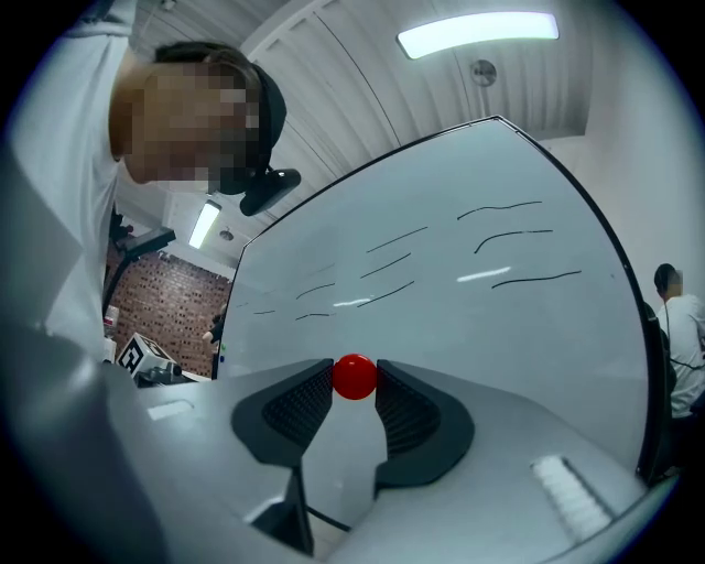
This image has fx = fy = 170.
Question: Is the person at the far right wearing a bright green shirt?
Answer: No, it's white.

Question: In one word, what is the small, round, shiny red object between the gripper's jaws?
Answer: Ball

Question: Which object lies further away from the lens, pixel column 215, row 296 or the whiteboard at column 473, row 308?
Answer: Between pixel column 215, row 296 and the whiteboard at column 473, row 308, the object deeper in the scene is pixel column 215, row 296.

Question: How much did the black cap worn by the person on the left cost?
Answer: The photo can't show what the cap cost.

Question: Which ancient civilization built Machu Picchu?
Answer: The Inca

